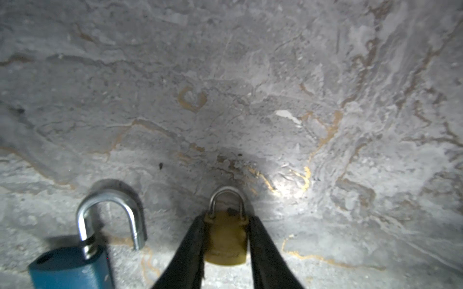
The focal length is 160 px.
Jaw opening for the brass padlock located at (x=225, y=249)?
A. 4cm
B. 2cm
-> B
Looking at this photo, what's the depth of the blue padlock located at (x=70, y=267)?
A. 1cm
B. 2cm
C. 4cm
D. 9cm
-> D
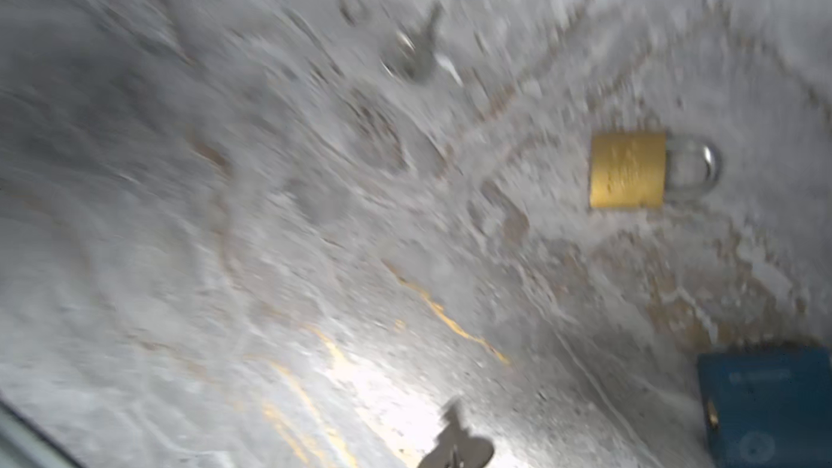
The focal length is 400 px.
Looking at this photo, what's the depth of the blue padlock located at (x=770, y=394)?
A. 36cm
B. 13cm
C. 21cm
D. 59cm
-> B
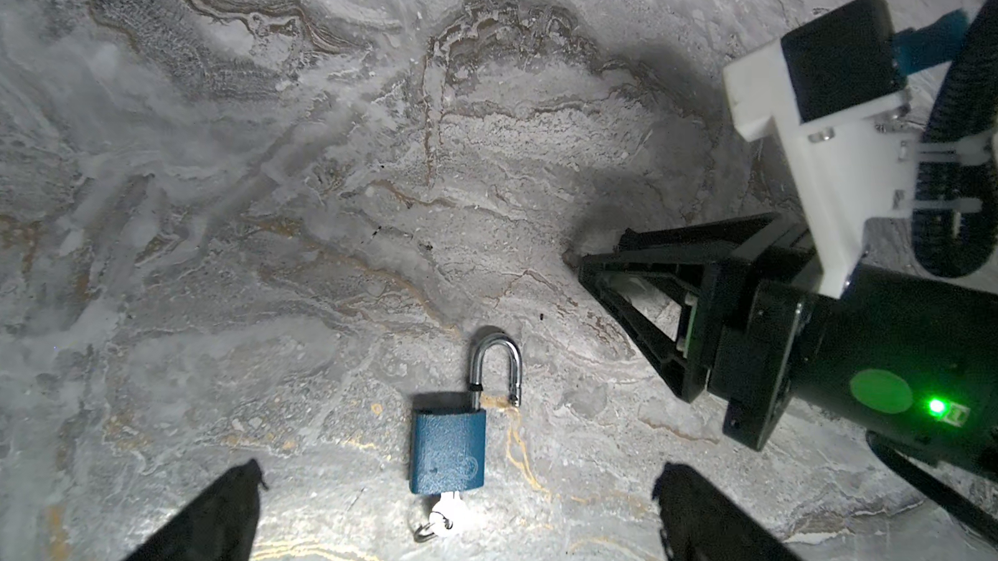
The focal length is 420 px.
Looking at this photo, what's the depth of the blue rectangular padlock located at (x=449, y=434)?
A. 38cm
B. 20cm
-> B
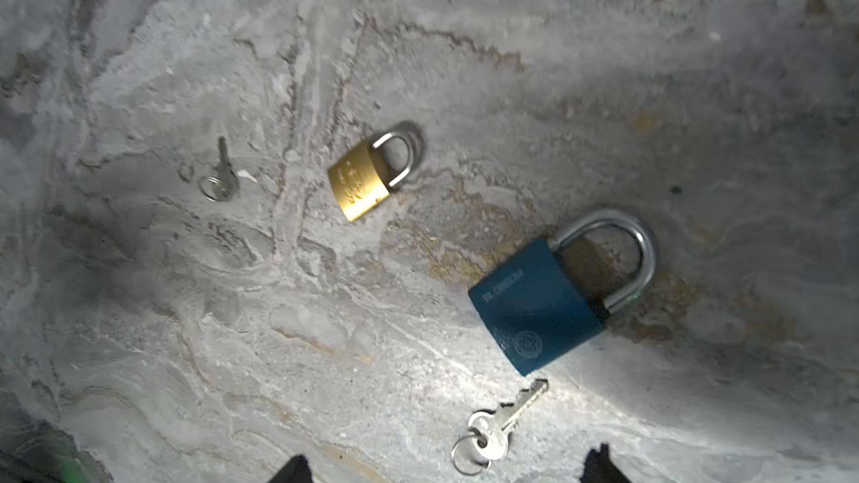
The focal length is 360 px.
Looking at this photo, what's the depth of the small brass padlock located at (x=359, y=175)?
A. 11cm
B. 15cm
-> B
